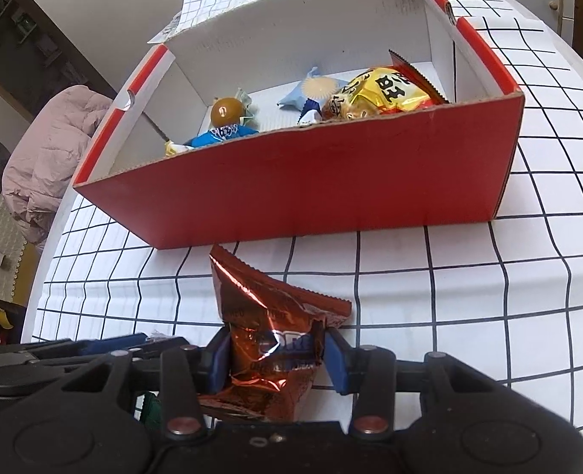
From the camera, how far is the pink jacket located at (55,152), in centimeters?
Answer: Close to 77.6 centimeters.
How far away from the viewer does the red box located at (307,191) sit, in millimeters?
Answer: Maybe 176 millimeters.
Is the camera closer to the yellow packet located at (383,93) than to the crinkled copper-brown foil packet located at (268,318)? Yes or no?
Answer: no
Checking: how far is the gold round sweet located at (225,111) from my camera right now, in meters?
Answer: The depth is 0.298 meters.
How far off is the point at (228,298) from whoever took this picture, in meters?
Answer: 0.129 meters.
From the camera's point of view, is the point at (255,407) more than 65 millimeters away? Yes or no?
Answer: yes
